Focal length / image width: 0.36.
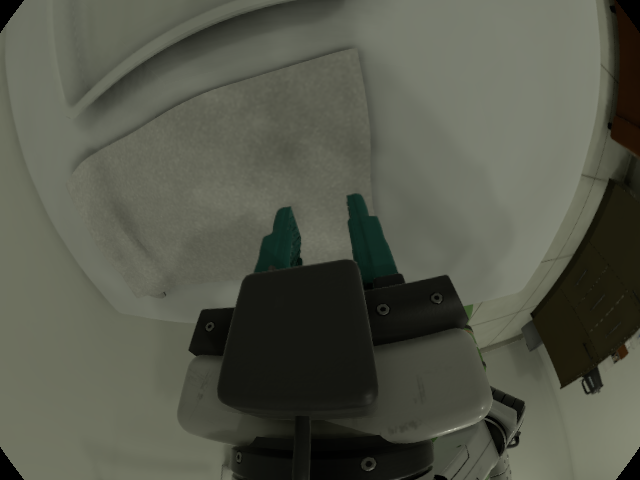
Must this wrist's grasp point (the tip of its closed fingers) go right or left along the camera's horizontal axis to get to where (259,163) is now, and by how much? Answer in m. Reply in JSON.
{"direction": "left", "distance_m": 0.056}

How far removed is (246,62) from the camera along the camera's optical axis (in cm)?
14.0

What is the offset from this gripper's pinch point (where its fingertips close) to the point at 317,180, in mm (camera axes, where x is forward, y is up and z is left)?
(48, 39, 4)

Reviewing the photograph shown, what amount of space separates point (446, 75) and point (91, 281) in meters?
0.729

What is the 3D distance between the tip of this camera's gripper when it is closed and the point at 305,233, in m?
0.087

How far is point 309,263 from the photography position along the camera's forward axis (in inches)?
10.65

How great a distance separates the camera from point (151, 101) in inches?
5.80

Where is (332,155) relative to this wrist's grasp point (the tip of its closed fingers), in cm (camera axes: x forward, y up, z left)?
(3.2, 5.8, -0.9)

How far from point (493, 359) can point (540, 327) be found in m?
0.608

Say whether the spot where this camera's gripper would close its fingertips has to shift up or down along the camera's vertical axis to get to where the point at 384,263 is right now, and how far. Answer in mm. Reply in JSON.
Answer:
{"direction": "down", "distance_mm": 25}

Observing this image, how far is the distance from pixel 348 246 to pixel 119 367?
660 mm

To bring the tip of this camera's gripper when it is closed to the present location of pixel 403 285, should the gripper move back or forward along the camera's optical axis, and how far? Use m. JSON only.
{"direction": "back", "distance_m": 0.086}

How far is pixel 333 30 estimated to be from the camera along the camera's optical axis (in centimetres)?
12.5

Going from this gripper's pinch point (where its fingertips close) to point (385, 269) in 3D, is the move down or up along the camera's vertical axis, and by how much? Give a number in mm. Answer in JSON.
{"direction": "down", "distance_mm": 28}

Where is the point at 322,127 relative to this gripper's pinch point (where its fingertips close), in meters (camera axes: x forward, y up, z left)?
(0.017, 0.077, 0.000)

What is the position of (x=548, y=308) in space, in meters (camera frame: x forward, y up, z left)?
(1.159, -0.566, -1.888)

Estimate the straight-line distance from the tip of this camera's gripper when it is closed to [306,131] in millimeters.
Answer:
78

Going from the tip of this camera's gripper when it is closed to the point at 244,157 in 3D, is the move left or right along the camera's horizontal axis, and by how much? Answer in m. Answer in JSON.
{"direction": "left", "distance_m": 0.069}

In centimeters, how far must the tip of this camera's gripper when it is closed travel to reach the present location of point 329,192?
6.3

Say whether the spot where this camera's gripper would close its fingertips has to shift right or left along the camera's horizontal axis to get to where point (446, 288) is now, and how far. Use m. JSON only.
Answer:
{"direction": "right", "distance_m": 0.039}
